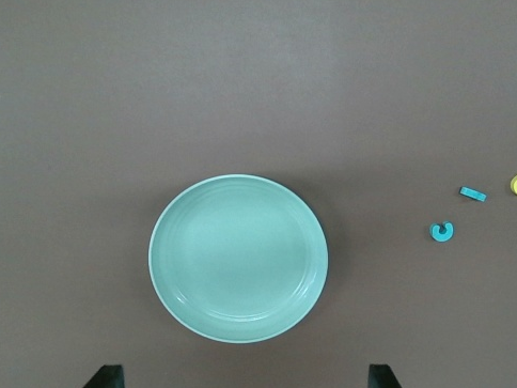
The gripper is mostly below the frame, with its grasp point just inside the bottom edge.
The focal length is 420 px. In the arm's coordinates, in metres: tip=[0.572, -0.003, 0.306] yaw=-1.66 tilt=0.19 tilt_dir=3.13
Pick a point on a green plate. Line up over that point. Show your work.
Green plate: at (238, 258)
Going straight down, the gripper lands at: (259, 197)
Offset right in the picture: about -0.026 m
Offset up in the picture: about -0.071 m
Picture right, in the arm's axes = (cos(yaw), sin(yaw)) = (cos(-1.66), sin(-1.66)) = (-0.089, -0.996)
Picture up, in the arm's axes = (-sin(yaw), cos(yaw)) = (0.996, -0.089)
Move = offset right * picture right + offset up * picture up = -0.026 * (-0.089, -0.996) + (-0.071) * (0.996, -0.089) = (-0.068, 0.032) m
Goal = tip + move = (0.572, -0.003) + (-0.068, 0.032) = (0.504, 0.029) m
Distance to move = sqrt((-0.068)^2 + 0.032^2) = 0.075 m
Lined up already (within 0.02 m)? 0.075 >= 0.02, so no
